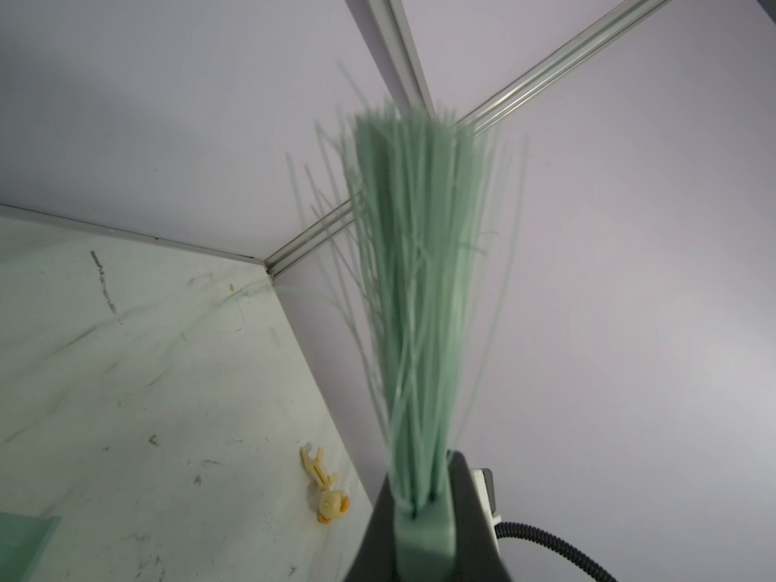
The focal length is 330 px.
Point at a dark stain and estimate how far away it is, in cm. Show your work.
Pixel: (93, 251)
Opposite edges: (92, 250), (113, 314)
Size in pixels = √((113 - 92)² + (314 - 250)²) = 67 px
Real size ≈ 7.1 cm
Distance = focal length × real size / size in pixels = 330 × 7.1 / 67 = 35.0 cm
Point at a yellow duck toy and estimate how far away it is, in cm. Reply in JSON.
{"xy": [336, 502], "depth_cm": 43.4}
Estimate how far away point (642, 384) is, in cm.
54.6
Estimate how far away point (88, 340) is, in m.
0.30
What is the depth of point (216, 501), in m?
0.33
